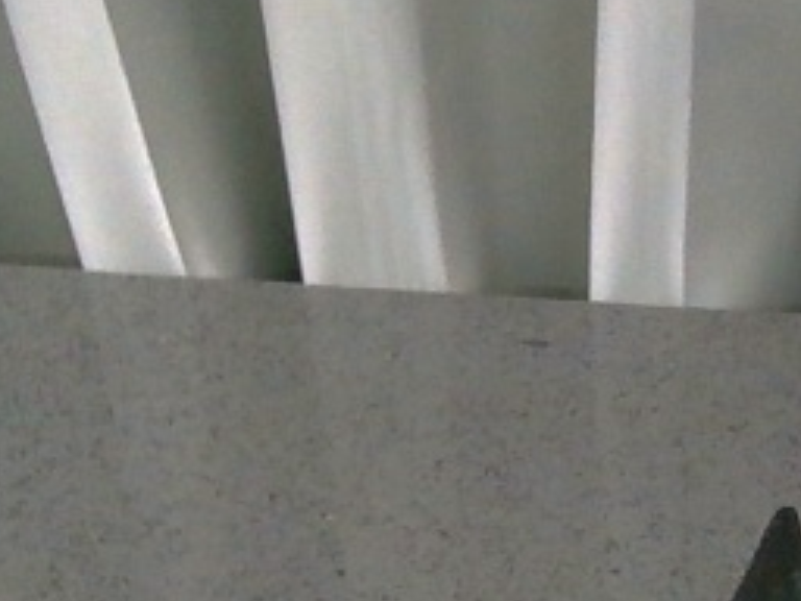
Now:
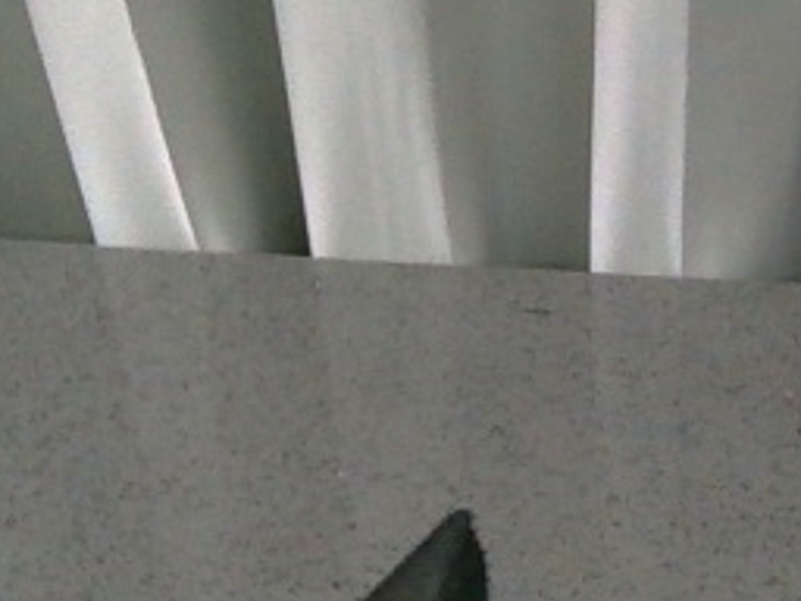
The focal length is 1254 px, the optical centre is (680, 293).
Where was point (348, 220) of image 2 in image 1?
[341, 246]
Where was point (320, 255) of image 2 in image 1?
[312, 281]
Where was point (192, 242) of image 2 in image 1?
[180, 267]
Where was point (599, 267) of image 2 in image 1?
[598, 296]
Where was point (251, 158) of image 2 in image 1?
[241, 180]
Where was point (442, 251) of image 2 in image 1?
[437, 279]
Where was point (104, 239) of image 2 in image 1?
[90, 264]
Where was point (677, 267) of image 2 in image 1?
[679, 297]
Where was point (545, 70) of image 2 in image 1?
[544, 93]
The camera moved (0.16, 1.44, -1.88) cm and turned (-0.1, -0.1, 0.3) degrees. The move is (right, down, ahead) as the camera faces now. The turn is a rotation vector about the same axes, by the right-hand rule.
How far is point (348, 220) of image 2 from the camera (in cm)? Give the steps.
In image 1: (341, 246)
Lens distortion: small
Corrected for the turn = (341, 246) rotated by (0.1, 0.1, -0.3) degrees = (343, 246)
Shift in y = 246 - 220 = 26 px
Pixels from centre = 246 - 293 = -47 px
Depth = (focal length * move down - pixels from centre * move ahead) / shift = (1254 * 1.44 - (-47) * (-1.88)) / 26 = (1805.76 - 88.36) / 26 = 1717.4 / 26 = 66.1 cm
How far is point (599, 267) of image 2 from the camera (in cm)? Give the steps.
In image 1: (598, 296)
Lens distortion: small
Corrected for the turn = (598, 296) rotated by (0.1, 0.1, -0.3) degrees = (600, 294)
Shift in y = 294 - 267 = 27 px
Pixels from centre = 294 - 293 = 1 px
Depth = (focal length * move down - pixels from centre * move ahead) / shift = (1254 * 1.44 - 1 * (-1.88)) / 27 = (1805.76 - (-1.88)) / 27 = 1807.64 / 27 = 66.9 cm
